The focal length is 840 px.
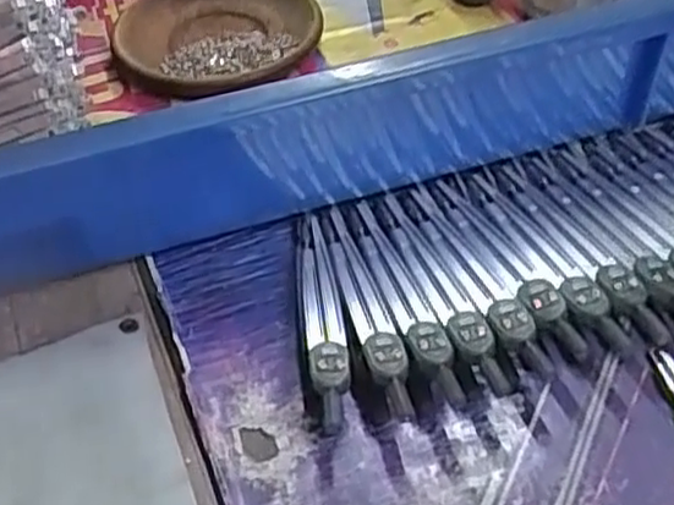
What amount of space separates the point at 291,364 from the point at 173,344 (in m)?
0.046

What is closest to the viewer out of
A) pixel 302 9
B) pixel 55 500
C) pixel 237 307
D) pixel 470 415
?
pixel 55 500

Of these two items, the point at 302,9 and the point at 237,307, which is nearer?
the point at 237,307

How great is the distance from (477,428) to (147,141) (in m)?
0.153

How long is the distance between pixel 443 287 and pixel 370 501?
0.283 ft

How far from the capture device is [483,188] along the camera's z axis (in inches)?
14.65

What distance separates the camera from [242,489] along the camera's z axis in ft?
0.934

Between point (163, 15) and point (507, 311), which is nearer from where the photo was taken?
point (507, 311)

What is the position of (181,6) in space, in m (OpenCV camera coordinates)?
(-0.092, -0.145, 0.479)

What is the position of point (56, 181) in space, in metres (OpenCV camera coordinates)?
(-0.102, -0.026, 0.295)

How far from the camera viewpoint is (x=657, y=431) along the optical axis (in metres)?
0.304

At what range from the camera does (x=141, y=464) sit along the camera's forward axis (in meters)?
0.284

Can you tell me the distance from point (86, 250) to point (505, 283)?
166mm

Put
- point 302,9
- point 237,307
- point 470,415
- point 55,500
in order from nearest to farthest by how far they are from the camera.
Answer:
point 55,500, point 470,415, point 237,307, point 302,9

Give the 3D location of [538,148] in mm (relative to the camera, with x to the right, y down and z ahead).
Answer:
(91, -48, 393)

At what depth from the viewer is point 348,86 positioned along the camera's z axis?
31.6 centimetres

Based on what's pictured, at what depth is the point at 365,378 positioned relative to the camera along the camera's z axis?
30.6cm

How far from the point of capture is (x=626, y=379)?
0.317 metres

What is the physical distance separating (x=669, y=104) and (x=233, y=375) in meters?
0.241

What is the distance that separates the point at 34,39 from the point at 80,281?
117 millimetres

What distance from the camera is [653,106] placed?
40.1cm

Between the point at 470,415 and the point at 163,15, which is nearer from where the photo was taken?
the point at 470,415

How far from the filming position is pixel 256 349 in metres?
0.325
